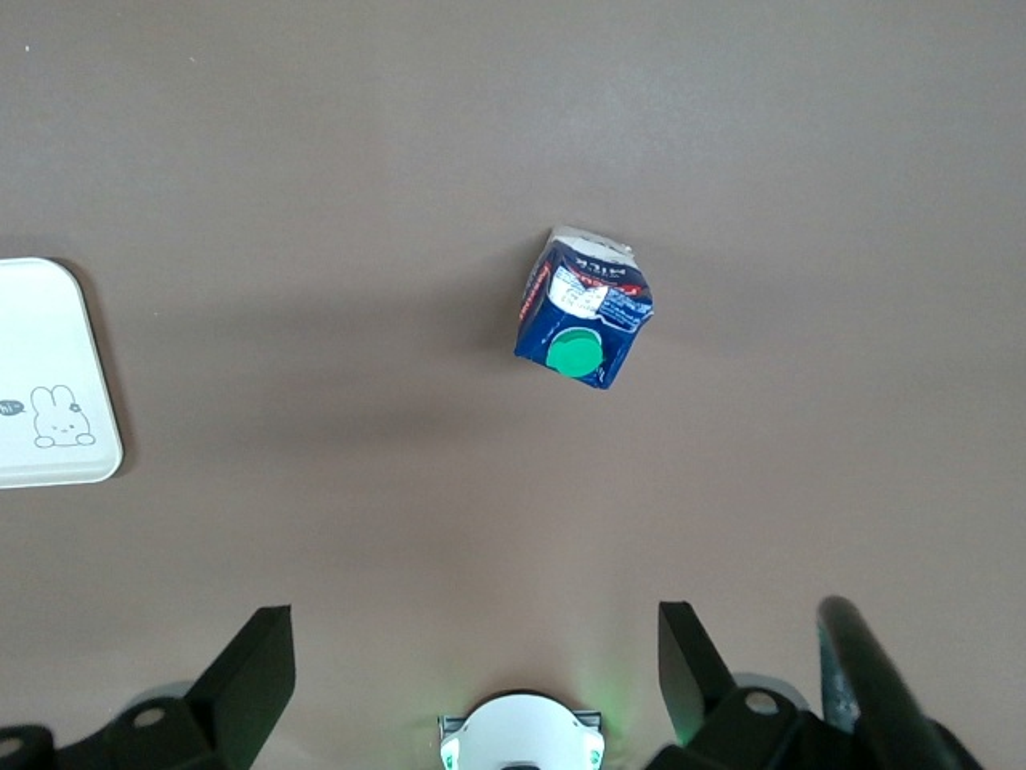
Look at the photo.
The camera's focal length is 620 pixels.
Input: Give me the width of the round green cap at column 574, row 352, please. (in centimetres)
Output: 3.4
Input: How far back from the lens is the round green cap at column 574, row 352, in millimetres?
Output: 380
